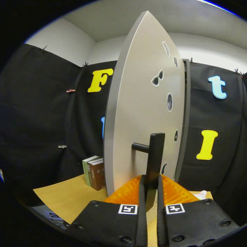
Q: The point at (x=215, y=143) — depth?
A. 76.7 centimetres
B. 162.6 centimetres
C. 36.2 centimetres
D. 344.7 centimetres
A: A
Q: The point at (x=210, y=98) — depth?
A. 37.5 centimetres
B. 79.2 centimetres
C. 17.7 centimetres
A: B
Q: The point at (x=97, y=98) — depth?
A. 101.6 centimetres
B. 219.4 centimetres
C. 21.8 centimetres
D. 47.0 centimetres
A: A
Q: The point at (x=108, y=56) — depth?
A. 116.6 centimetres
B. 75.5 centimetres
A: A
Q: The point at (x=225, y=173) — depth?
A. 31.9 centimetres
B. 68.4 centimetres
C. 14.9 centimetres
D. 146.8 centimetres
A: B
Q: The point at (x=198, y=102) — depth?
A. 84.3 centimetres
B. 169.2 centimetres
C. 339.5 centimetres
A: A
